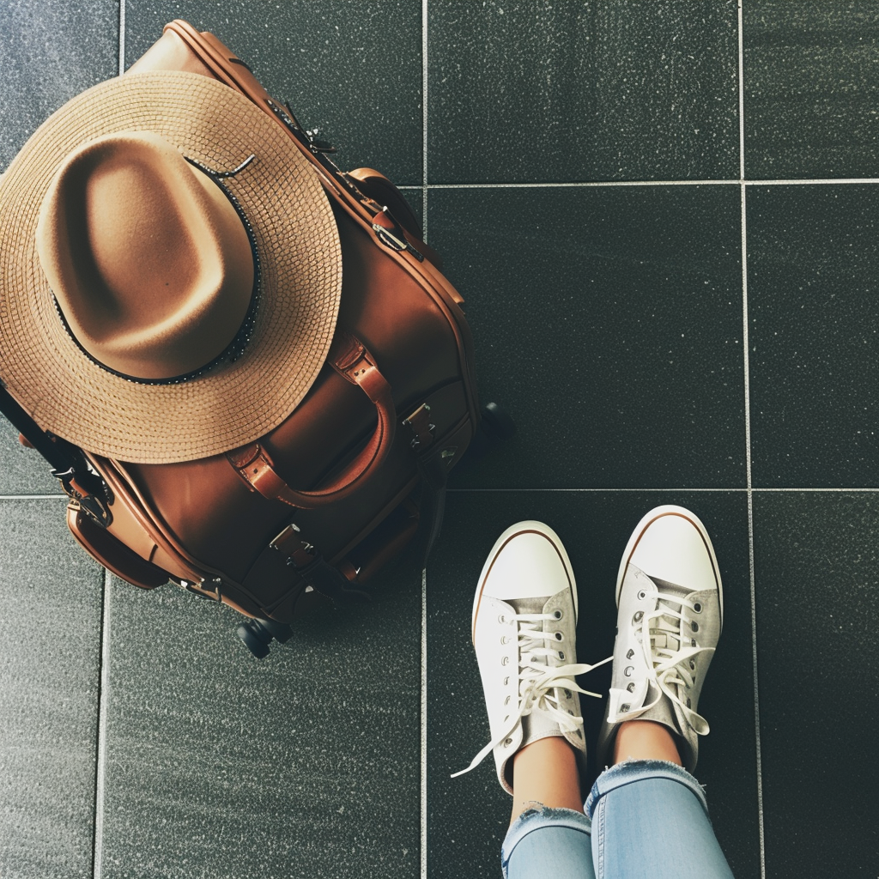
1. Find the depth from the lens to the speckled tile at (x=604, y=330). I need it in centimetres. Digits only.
101.4
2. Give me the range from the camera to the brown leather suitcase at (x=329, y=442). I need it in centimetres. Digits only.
81.0
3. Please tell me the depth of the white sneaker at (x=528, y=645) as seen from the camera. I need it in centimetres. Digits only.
100.8
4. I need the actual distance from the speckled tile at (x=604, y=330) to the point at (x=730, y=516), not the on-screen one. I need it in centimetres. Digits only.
22.7
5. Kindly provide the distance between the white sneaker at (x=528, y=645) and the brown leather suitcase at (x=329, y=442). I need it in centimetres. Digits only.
33.8
